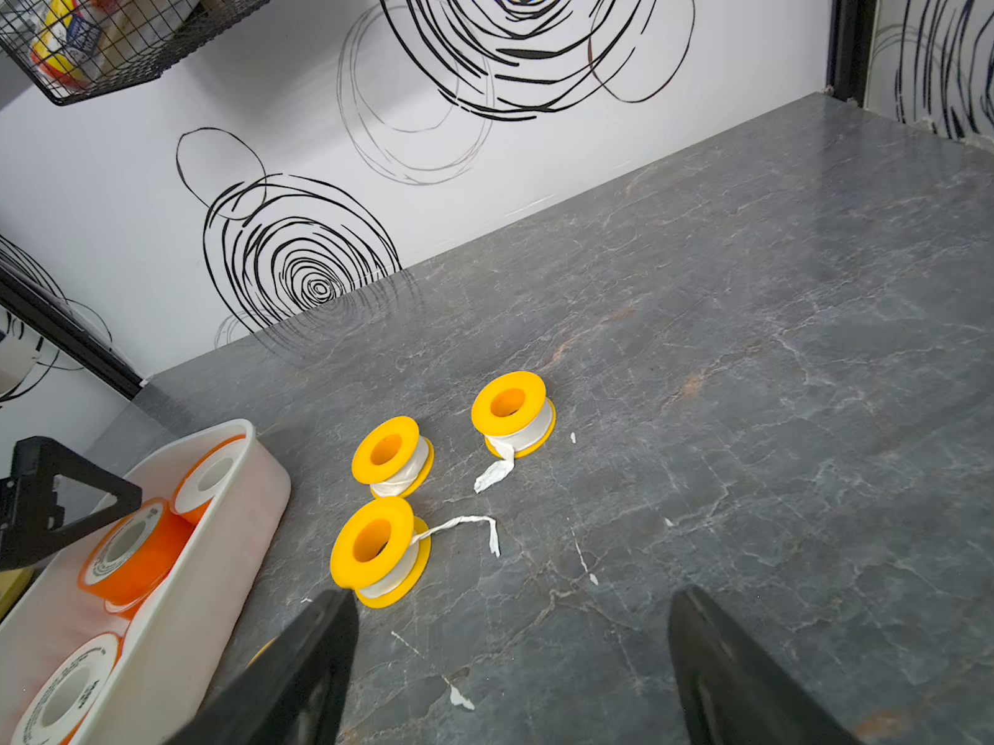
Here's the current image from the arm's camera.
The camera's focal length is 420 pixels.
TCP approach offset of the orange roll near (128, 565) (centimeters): 14.5
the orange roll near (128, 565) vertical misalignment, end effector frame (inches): down by 6.4
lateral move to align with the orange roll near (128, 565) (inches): left by 10.9
